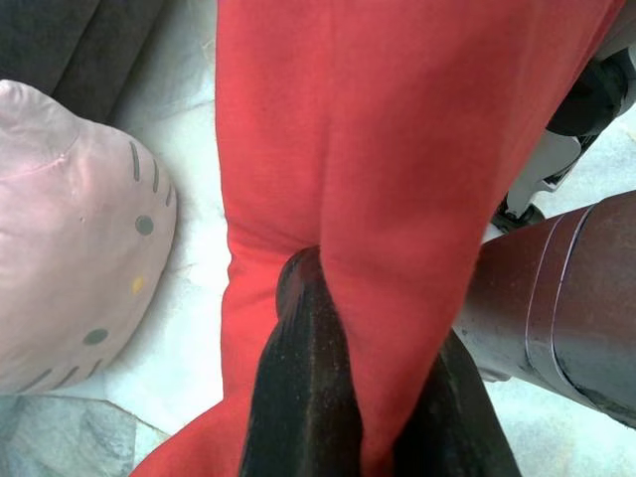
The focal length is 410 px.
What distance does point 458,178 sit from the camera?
7.2 centimetres

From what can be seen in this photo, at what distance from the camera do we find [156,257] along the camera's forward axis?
2.187 feet

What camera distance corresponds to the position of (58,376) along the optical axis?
0.603 m

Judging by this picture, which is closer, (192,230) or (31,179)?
(31,179)

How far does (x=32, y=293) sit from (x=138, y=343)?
25.2 cm

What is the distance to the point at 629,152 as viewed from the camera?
2.099 ft

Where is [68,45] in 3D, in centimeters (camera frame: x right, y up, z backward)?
(-35.7, 27.3, -57.8)

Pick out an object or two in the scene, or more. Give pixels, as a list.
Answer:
- red pillow [397, 149]

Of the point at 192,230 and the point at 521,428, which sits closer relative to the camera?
the point at 521,428

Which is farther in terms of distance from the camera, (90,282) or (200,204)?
(200,204)

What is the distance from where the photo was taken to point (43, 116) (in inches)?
20.04

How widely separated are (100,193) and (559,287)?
0.562m

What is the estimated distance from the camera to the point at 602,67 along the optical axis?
0.299 m

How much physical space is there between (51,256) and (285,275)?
0.538m

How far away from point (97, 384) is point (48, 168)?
428mm

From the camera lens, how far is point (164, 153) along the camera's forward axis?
79.1cm

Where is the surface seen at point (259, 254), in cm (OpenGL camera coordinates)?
(-1.6, -0.5, -11.3)

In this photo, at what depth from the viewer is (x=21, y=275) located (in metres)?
0.495
